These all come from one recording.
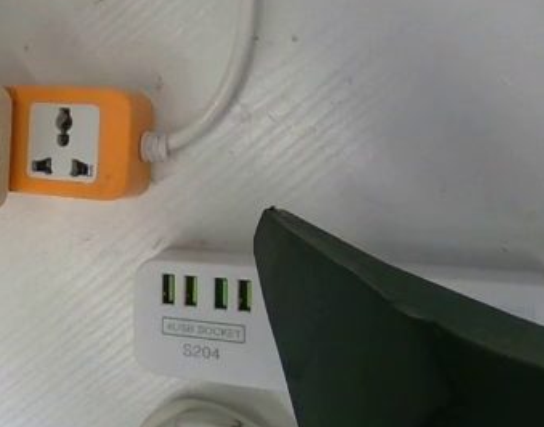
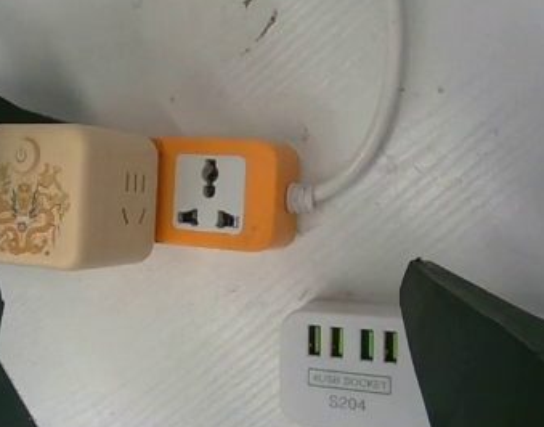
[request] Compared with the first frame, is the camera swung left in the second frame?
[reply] yes
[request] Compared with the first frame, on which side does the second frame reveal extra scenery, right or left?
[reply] left
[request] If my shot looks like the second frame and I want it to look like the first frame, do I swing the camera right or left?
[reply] right
